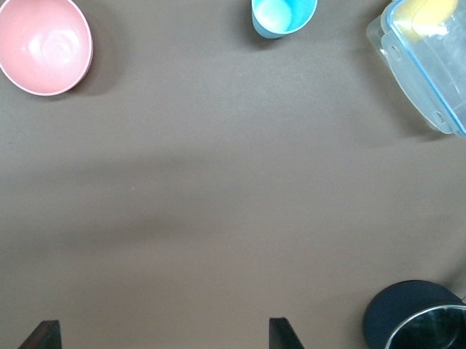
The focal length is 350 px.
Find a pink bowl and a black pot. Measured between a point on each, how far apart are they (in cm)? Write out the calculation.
Pink bowl: pixel (42, 41), depth: about 50.1 cm
Black pot: pixel (420, 335), depth: about 53.7 cm
Offset in the image plane: about 71.5 cm
Depth offset = 53.7 - 50.1 = 3.6 cm
Total distance = sqrt(offset in the image plane^2 + depth offset^2) = sqrt(71.5^2 + 3.6^2) = 71.6 cm
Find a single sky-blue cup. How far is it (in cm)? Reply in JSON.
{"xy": [284, 4], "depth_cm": 47.7}
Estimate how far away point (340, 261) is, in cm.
55.6
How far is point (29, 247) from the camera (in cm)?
58.1
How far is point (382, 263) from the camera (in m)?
0.553
